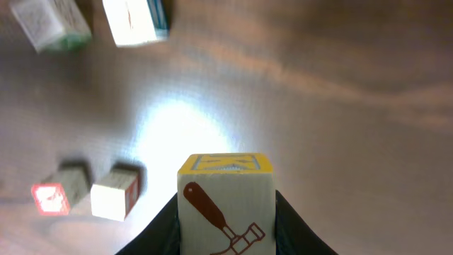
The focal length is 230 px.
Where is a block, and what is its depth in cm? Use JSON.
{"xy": [225, 181], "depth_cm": 6.8}
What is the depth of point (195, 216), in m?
0.07
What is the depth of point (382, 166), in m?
0.20
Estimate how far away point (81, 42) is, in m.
0.19
